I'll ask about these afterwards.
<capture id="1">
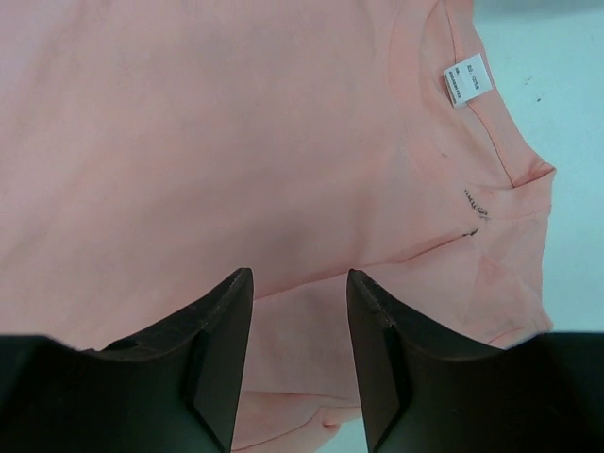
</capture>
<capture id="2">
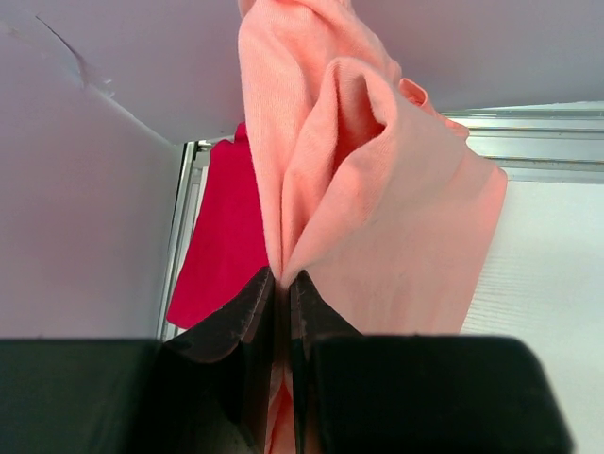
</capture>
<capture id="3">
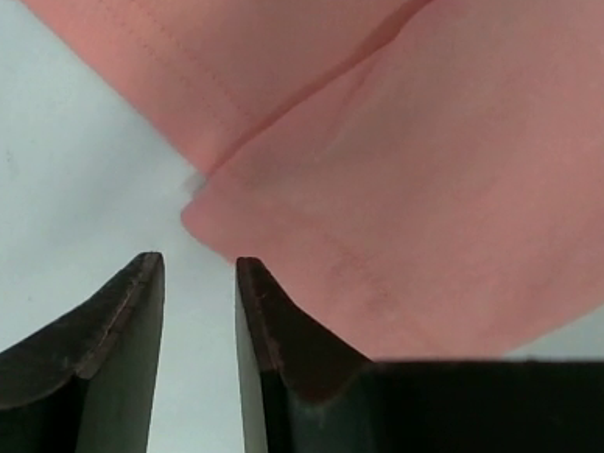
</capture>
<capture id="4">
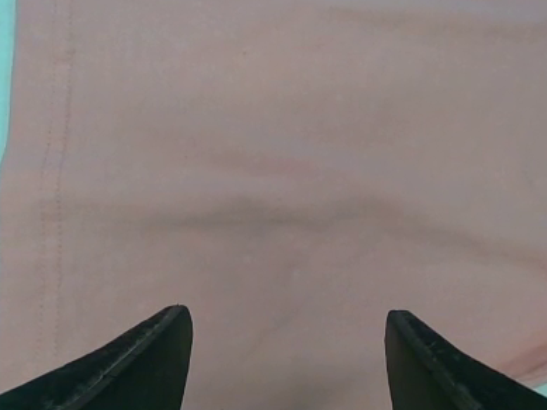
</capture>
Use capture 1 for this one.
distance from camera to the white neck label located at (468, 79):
24 centimeters
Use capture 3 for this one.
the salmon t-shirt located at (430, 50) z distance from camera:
15 centimeters
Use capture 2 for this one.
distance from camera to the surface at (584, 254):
30 centimeters
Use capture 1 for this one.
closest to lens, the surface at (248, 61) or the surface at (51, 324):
the surface at (51, 324)
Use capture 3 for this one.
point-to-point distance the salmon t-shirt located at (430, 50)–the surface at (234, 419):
16 centimeters
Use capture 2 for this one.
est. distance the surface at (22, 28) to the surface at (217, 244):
23 centimeters
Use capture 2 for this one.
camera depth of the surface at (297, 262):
13 centimeters
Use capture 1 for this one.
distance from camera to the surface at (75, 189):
20 centimeters
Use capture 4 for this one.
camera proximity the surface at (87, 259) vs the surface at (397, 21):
the surface at (87, 259)
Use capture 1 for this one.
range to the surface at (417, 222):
24 centimeters
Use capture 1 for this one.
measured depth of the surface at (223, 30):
22 centimeters
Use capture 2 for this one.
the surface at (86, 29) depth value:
27 centimeters
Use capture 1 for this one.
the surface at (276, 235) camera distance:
22 centimeters
